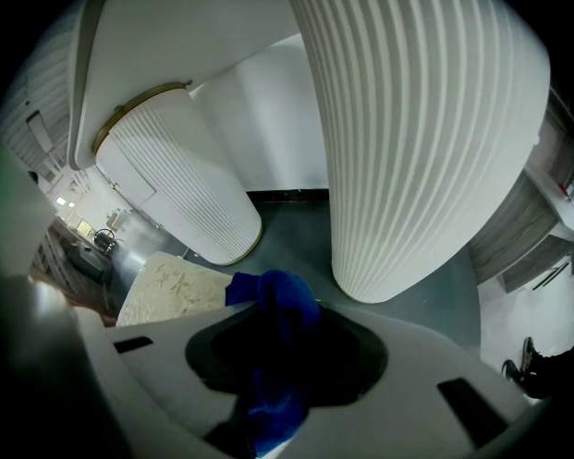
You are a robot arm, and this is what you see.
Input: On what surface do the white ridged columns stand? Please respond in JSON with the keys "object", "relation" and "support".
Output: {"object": "white ridged columns", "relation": "on", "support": "floor"}
Input: What distance is the blue cloth located at x=272, y=303 from the camera at (inches)?
Output: 3.7 in.
Input: Compared to the surface at x=376, y=210, how much farther from the lens is the surface at x=317, y=115 (inches)?
Output: 10.9 in.
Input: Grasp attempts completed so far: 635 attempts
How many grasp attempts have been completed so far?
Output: 635 attempts
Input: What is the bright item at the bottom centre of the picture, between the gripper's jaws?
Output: A blue cloth
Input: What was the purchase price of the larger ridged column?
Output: Cannot be determined from the photo
Input: Give me the depth of the surface at x=326, y=296. In inches, please.
Output: 19.4 in.
